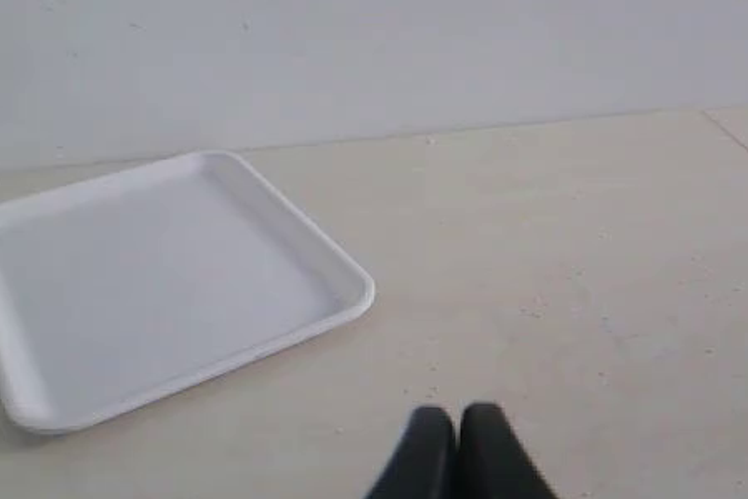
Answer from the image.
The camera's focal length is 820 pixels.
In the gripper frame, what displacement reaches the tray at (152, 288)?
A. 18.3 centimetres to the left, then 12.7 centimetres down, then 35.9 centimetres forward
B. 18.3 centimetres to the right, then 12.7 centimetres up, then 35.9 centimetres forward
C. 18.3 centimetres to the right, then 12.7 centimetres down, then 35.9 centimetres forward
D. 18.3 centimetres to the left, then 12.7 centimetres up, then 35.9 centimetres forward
A. 18.3 centimetres to the left, then 12.7 centimetres down, then 35.9 centimetres forward
